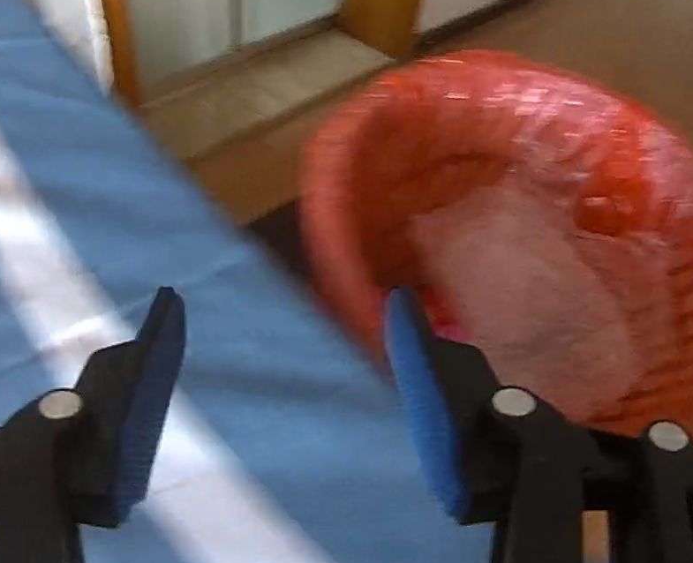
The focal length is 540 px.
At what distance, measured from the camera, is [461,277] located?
1.313 ft

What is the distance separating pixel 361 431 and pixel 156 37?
4.523 feet

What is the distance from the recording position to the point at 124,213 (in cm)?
21.8

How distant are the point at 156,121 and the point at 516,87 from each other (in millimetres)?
1241

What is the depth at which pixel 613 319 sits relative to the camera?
1.219 ft

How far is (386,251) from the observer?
0.384 meters

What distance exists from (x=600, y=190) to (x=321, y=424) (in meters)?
0.300

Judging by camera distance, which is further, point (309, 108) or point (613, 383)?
point (309, 108)

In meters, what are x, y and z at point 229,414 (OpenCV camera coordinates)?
(-0.037, 0.045, 0.174)

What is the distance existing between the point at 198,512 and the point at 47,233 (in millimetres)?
133

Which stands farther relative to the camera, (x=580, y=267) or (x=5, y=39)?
(x=580, y=267)

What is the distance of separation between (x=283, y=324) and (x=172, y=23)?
52.85 inches

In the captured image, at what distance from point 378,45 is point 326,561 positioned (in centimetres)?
174.5

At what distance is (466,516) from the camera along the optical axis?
7.2cm

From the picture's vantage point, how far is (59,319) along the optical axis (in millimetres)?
183

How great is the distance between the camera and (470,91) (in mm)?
341

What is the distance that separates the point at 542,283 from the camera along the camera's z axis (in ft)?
1.314

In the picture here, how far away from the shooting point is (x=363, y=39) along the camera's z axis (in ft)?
5.530

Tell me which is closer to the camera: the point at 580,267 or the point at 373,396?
the point at 373,396

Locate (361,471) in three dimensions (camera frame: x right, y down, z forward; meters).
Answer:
(0.006, 0.062, 0.169)

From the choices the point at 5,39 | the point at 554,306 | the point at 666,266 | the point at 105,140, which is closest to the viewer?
the point at 105,140

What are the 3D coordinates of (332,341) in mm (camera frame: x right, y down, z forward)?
(-5, 22, 196)

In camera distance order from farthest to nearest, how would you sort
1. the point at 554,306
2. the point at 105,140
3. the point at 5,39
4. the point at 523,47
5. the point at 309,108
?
1. the point at 523,47
2. the point at 309,108
3. the point at 554,306
4. the point at 5,39
5. the point at 105,140
